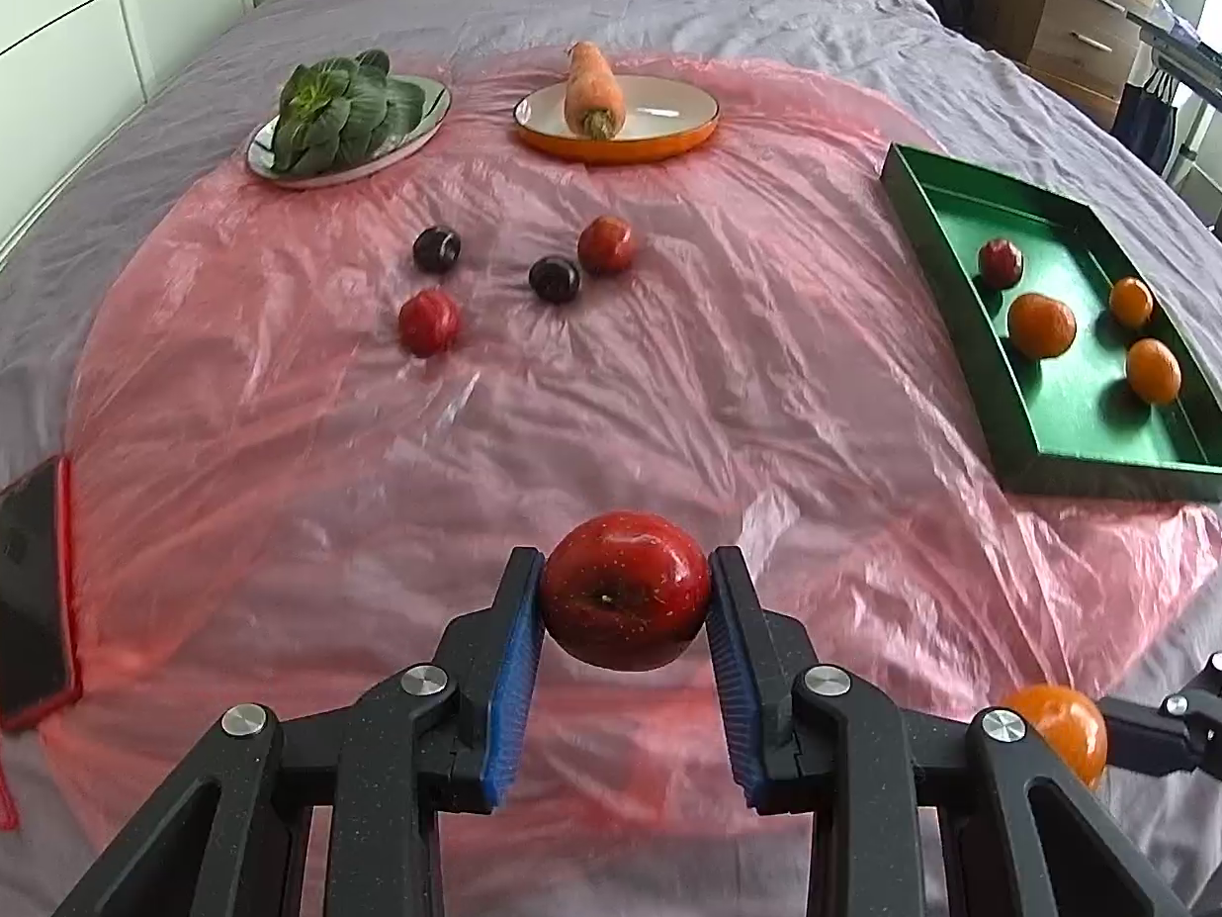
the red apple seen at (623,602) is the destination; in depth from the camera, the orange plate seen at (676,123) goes closer
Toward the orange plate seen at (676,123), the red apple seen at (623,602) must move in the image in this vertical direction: up.
